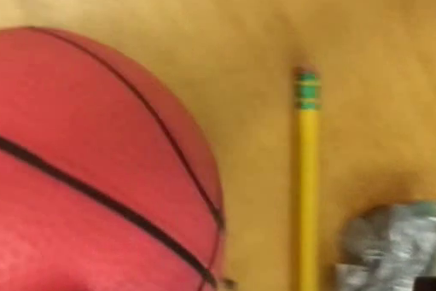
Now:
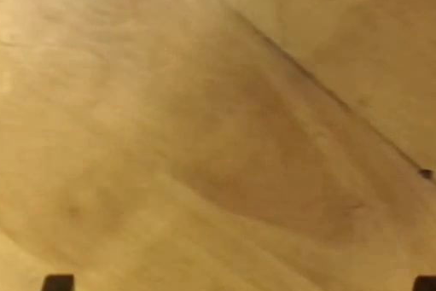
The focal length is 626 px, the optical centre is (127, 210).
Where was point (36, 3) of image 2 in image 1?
out of view
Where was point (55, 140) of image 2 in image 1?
out of view
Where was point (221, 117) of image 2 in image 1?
hidden
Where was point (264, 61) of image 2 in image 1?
hidden
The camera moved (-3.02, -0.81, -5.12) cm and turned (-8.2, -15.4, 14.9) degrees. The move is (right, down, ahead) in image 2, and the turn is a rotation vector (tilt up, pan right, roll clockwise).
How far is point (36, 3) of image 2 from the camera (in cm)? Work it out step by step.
Same point in image 1: out of view, so can't triangulate
Estimated depth ≈ 28.0 cm
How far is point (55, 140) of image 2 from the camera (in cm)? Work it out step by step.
Same point in image 1: out of view, so can't triangulate
Estimated depth ≈ 30.2 cm
